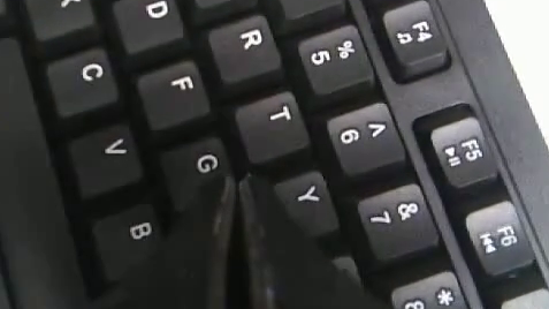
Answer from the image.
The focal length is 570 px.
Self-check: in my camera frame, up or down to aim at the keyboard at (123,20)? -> up
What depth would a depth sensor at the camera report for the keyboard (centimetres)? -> 13.3 cm
